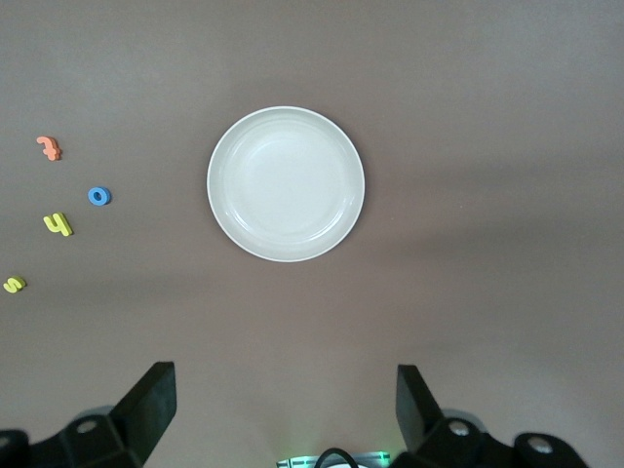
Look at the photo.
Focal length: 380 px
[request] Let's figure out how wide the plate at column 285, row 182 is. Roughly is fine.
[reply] 198 millimetres.
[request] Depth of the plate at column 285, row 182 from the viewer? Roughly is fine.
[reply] 491 millimetres.
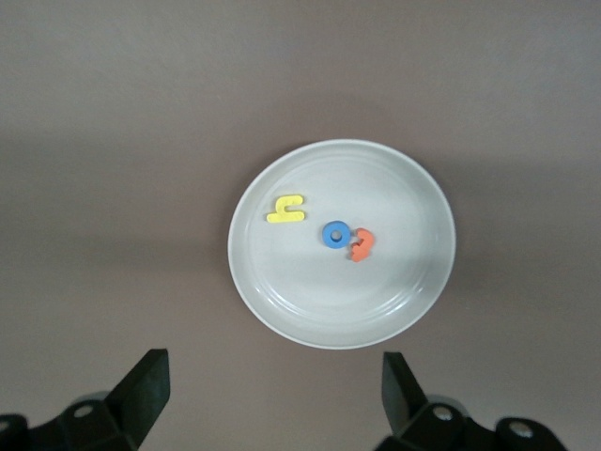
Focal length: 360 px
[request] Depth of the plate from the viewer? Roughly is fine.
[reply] 354 millimetres.
